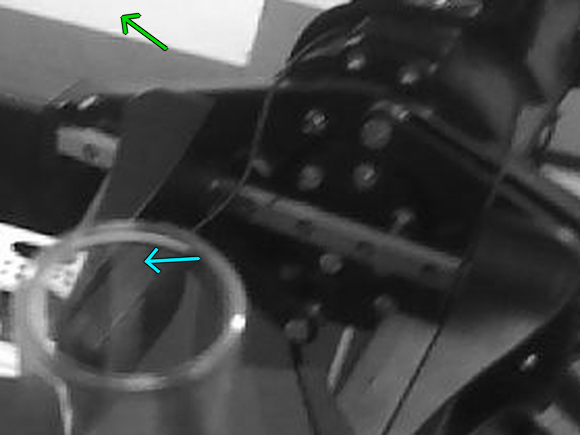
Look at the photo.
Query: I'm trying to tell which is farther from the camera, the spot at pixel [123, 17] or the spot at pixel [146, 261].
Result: the spot at pixel [123, 17]
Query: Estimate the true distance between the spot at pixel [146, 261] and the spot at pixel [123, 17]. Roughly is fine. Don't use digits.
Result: one thousand five hundred forty-nine millimetres
